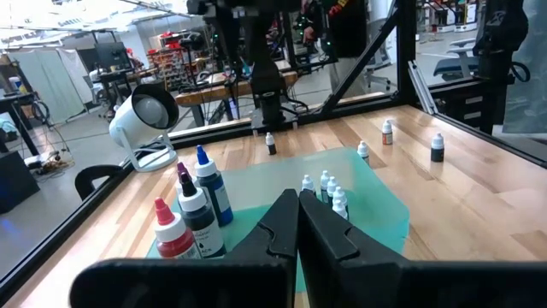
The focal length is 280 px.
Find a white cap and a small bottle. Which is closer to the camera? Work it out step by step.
White cap: at (438, 144), depth ≈ 45.6 cm
Small bottle: at (175, 245), depth ≈ 25.1 cm
Depths: 25.1 < 45.6
Answer: small bottle
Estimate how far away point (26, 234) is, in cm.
202.7
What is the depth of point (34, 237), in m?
1.98
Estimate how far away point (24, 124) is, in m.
3.48
